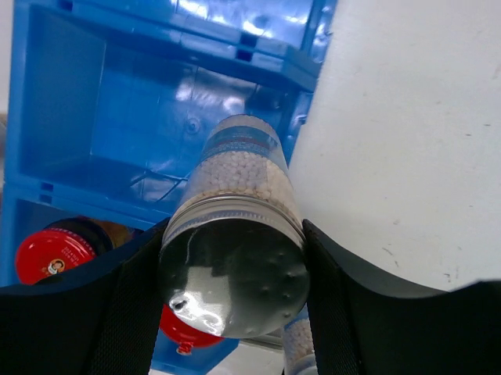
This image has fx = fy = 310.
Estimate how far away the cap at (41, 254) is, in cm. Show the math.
Real size ≈ 6.0 cm
Opposite edges: (15, 265), (82, 238)
Apparent size = √((82 − 15)² + (265 − 238)²) = 72 px
Distance from the camera = focal length × real size ÷ apparent size = 310 × 6.0 ÷ 72 = 25.8 cm
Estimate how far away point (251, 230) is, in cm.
10.2
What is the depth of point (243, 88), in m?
0.332
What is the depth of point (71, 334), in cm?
6.5
